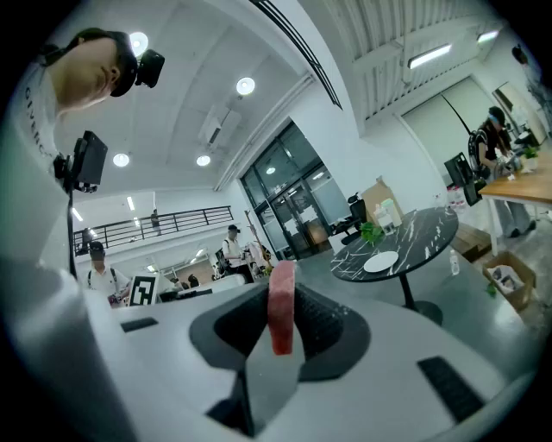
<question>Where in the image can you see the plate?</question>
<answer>(379,262)</answer>
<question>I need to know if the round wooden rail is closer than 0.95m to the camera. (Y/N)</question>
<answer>not found</answer>
